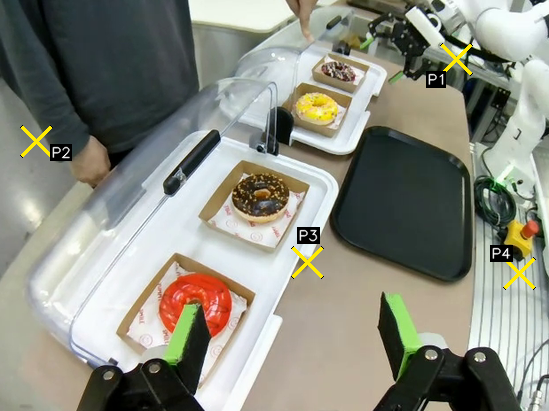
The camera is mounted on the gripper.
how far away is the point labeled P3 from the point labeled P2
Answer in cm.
About 216.0 centimeters.
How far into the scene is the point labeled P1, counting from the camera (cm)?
About 112.2 centimeters.
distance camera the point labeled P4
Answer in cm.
About 65.3 centimeters.
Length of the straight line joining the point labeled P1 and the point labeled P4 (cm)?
About 93.8 centimeters.
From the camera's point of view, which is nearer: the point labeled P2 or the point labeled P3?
The point labeled P3.
